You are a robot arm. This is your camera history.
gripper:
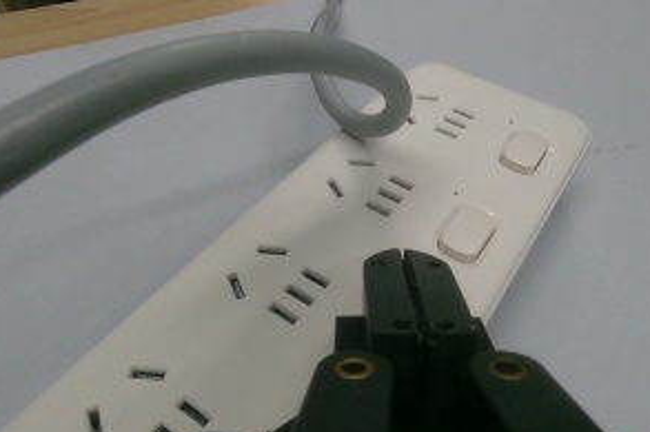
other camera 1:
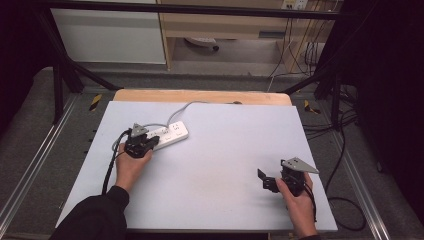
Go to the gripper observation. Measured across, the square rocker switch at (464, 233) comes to 0.4 inches.
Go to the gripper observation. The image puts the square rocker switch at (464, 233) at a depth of 5.1 inches.
